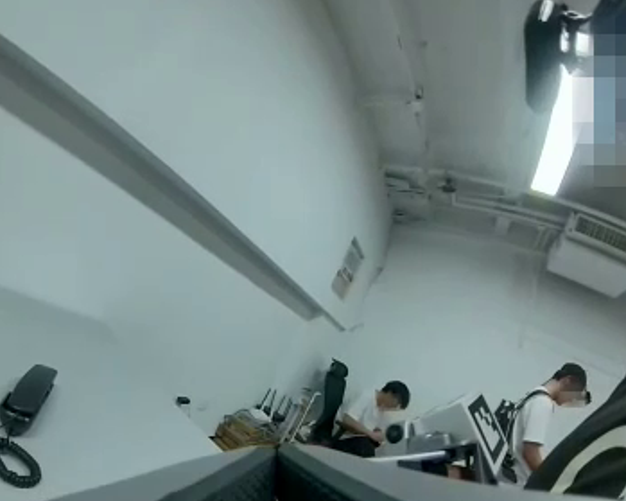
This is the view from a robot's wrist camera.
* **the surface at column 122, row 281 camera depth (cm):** 96.1
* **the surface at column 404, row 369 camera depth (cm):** 241.5
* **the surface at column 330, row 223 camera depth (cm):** 200.1
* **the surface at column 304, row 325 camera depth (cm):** 224.1
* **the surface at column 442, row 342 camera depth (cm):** 244.1
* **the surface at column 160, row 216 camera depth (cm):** 107.0
